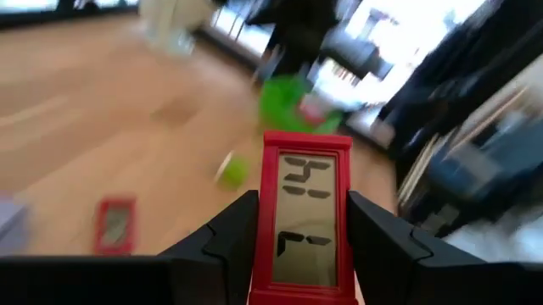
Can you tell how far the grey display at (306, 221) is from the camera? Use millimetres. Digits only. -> 102
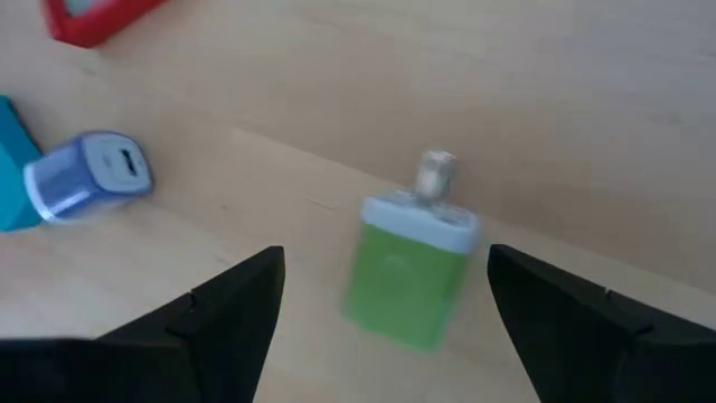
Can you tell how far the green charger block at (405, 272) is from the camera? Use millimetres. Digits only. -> 101
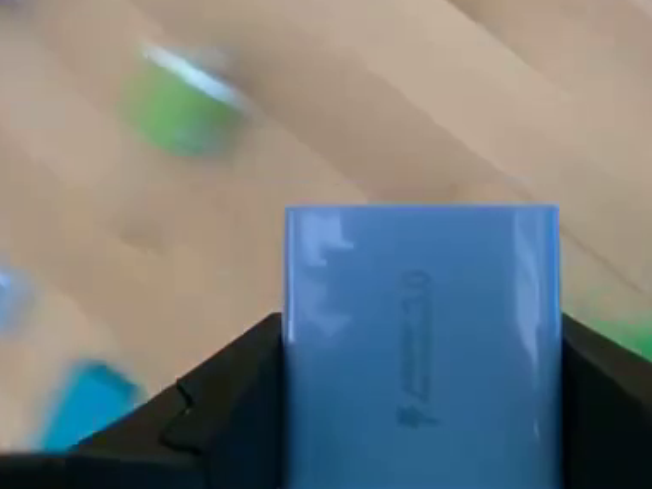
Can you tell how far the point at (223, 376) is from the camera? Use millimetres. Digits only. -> 78
